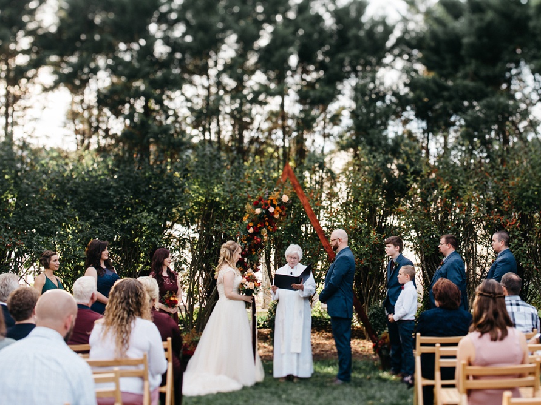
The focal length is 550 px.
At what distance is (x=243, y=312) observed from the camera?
690 centimetres

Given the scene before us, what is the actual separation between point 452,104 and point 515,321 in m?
9.43

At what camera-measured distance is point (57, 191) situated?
10.6 m

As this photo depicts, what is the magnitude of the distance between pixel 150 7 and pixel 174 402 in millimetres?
12205

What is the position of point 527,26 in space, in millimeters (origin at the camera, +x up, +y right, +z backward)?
(4395, 6413, -13901)

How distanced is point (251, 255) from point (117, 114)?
28.4ft

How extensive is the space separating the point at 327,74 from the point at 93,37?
6564 millimetres

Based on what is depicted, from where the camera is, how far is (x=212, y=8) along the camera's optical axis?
49.8 feet

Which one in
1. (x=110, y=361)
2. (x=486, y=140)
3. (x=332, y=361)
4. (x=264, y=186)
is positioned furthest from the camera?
(x=486, y=140)

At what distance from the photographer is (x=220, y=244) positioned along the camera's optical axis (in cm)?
1048

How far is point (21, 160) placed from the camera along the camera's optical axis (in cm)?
1070

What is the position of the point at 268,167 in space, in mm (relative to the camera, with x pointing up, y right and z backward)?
(701, -36, -10938)

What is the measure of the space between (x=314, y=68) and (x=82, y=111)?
6.96 m

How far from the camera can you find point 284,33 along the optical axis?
14.9 metres

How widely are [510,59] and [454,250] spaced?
8.84 meters

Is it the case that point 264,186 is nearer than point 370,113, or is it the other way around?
point 264,186

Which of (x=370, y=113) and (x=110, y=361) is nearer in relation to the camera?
(x=110, y=361)

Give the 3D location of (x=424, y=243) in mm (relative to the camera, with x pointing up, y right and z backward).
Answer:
(-736, 2757, -9987)

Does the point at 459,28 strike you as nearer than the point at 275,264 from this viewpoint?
No

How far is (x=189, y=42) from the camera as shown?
48.8 ft

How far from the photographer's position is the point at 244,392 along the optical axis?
20.7 ft

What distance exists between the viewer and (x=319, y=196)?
10.5 m

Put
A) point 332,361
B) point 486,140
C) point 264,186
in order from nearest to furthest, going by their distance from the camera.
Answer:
point 332,361 < point 264,186 < point 486,140
